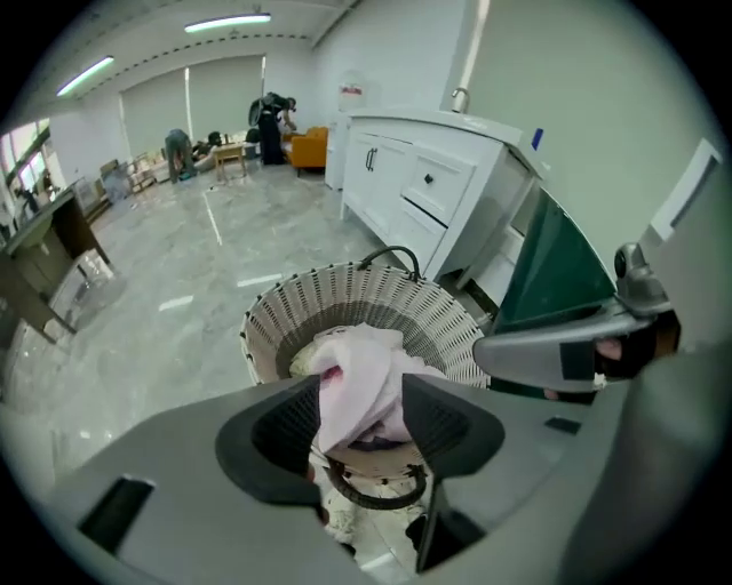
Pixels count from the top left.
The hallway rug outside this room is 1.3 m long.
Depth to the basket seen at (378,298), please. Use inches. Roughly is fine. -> About 17 inches
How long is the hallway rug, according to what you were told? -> 1.3 m long
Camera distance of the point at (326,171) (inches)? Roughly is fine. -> About 72 inches
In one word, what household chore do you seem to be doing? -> Laundry
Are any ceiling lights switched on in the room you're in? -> Yes, they're on.
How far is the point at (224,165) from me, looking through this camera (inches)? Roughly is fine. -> About 100 inches
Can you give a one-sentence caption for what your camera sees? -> A gripper holds pale fabric over a woven basket in a bright room with a shiny floor.
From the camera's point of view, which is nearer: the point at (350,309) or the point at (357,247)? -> The point at (350,309)
